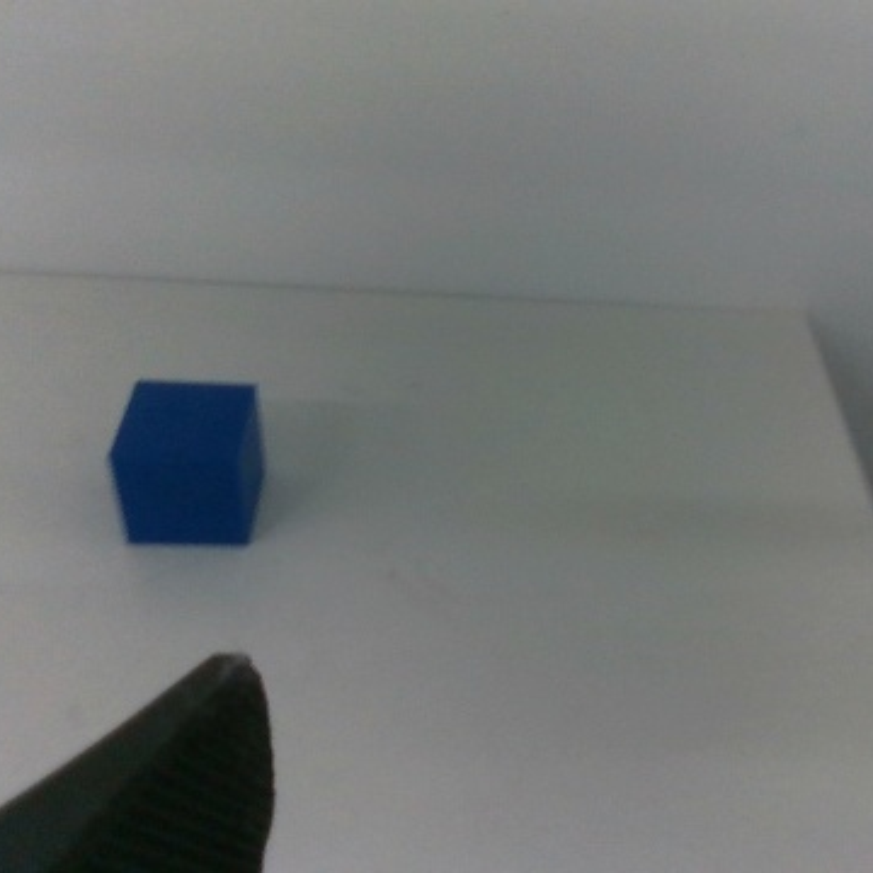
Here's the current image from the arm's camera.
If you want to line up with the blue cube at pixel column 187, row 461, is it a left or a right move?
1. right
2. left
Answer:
2
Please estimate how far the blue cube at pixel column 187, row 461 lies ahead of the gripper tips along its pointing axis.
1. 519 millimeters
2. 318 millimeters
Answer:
2
